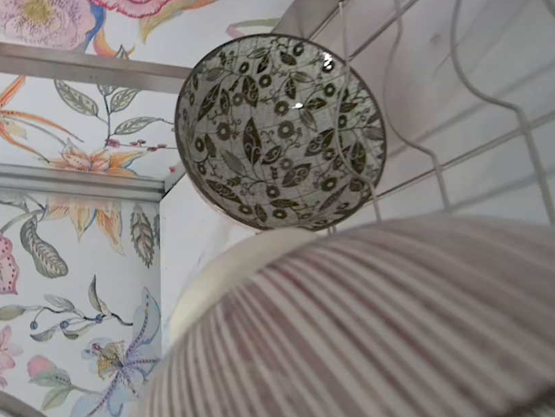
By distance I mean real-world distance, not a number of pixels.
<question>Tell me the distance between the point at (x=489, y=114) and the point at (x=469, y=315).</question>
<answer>roughly 215 millimeters</answer>
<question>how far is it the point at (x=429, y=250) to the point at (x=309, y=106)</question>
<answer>roughly 245 millimeters</answer>
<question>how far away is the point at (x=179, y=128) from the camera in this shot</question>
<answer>roughly 255 millimeters</answer>
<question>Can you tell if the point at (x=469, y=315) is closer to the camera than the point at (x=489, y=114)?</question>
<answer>yes</answer>
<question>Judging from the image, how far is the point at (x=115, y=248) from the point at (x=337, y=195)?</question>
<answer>roughly 530 millimeters</answer>
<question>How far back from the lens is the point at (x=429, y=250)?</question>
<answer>roughly 76 millimeters</answer>
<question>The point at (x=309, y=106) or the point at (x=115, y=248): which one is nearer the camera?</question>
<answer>the point at (x=309, y=106)</answer>
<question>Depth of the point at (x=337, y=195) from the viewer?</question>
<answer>roughly 288 millimeters</answer>
